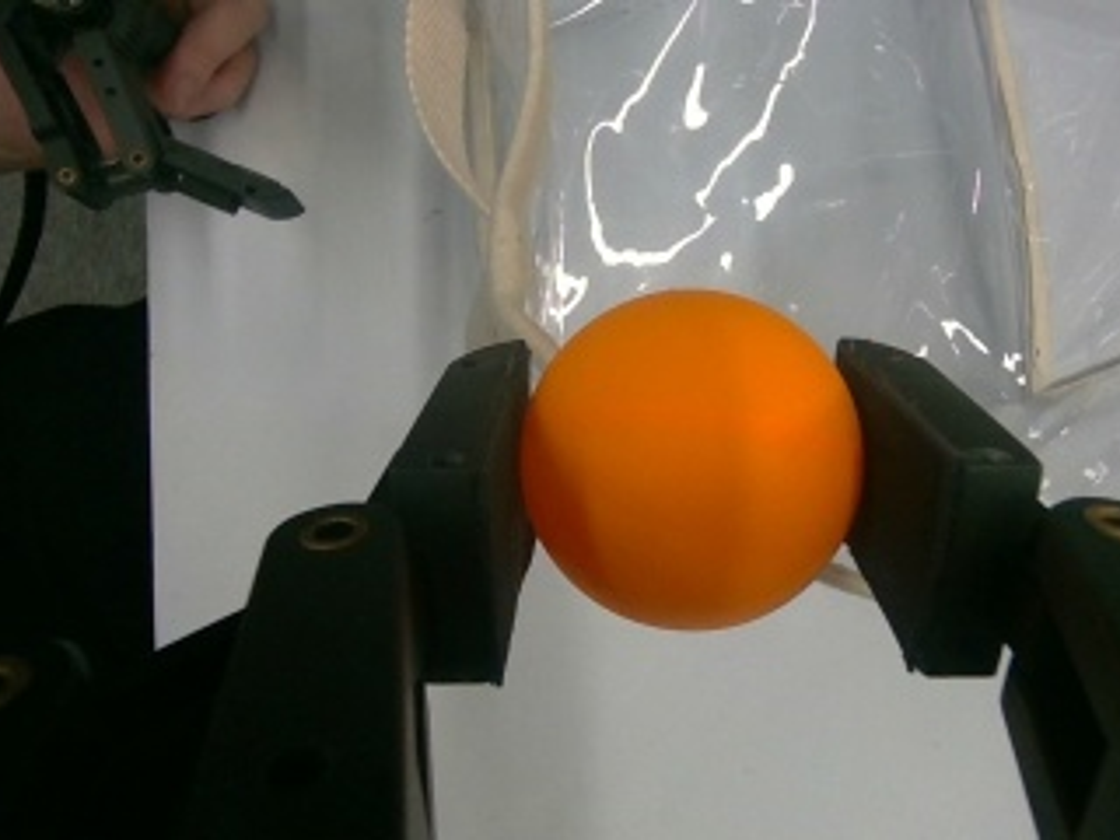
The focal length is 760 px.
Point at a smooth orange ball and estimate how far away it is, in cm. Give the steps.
Position in the image: (687, 432)
Edges: (523, 460), (859, 460)
Size in the image = 859 - 523 = 336 px
True size ~ 4.3 cm
Depth = focal length * true size / size in the image = 760 * 4.3 / 336 = 9.7 cm
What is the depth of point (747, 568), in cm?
9.1
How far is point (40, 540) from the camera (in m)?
0.433
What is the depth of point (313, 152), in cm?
34.7
